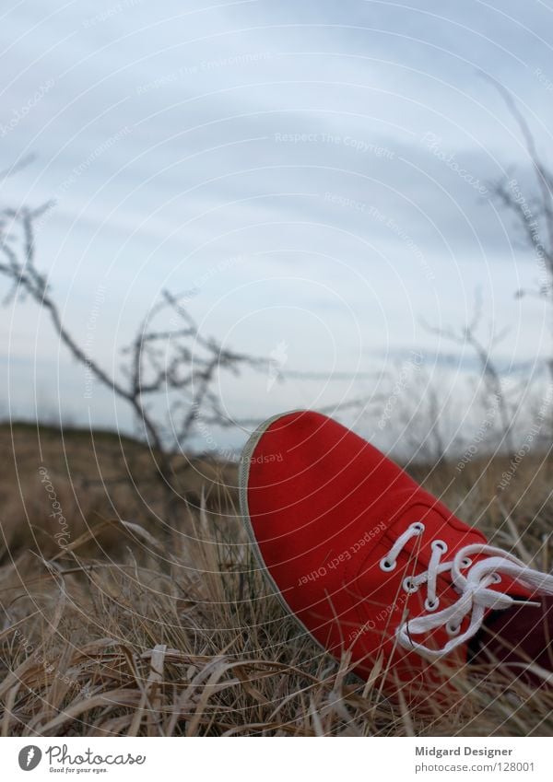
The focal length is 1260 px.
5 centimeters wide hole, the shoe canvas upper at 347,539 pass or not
No.
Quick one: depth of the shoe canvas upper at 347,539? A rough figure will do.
66 centimeters.
